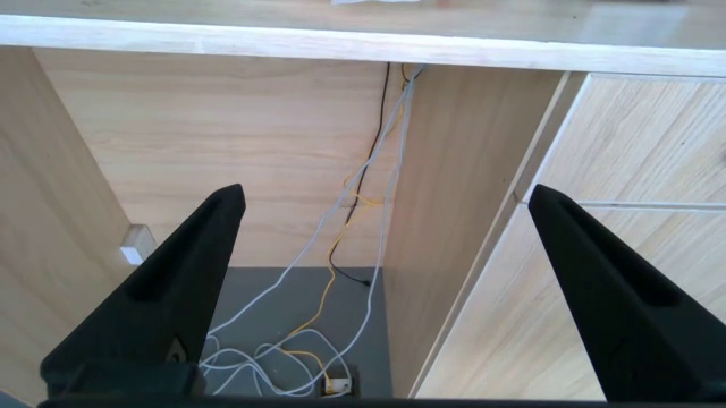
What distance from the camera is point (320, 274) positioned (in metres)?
1.156

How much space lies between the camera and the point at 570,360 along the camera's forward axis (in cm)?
59.5

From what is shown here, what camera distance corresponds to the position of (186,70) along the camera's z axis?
71.2cm

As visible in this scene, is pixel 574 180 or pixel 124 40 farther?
pixel 574 180

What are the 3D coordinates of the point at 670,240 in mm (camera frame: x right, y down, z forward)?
(389, 31, 458)

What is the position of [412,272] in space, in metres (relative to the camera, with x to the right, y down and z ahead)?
(0.110, 0.119, 0.765)

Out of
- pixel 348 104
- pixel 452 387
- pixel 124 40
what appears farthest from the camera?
pixel 348 104

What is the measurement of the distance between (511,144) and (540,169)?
0.043 m

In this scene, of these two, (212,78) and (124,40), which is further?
(212,78)

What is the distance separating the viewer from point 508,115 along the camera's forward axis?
35.9cm

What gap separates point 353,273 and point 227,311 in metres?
0.384

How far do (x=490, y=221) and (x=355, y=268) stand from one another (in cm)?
81.1

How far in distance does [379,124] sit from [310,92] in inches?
6.28

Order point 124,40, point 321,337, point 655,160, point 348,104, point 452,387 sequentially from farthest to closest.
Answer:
1. point 321,337
2. point 348,104
3. point 452,387
4. point 655,160
5. point 124,40

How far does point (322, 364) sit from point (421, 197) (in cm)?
57.8

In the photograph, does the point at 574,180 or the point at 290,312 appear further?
the point at 290,312

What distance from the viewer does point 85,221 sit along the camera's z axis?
0.825m

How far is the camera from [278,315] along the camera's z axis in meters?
1.079

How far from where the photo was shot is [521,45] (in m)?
0.256

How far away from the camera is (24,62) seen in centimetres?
66.5

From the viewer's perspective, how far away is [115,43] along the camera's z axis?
250 millimetres

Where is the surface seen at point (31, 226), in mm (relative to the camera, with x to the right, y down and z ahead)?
(-606, 19, 691)

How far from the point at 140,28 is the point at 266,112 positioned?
1.805 feet
